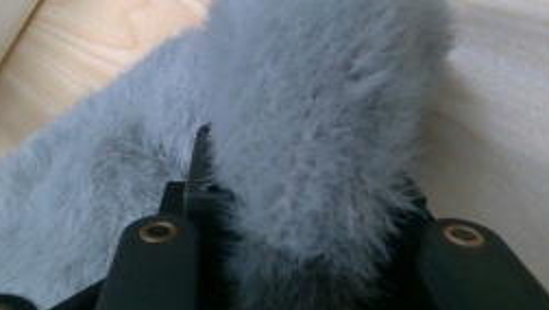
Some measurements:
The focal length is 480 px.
the spot at <123, 276> vs the spot at <186, 25> farther	The spot at <186, 25>
distance from the spot at <284, 53> to the spot at <380, 195>	0.028 metres
nearest to cam (the spot at <469, 27>|the spot at <303, 92>)	The spot at <303, 92>
the spot at <303, 92> to the spot at <123, 276> dist	0.039 metres
direct distance the spot at <397, 123>–the spot at <186, 25>	0.146 metres
the spot at <284, 53> camera range	0.080 metres
the spot at <397, 123> depth (from camera)	0.080 metres
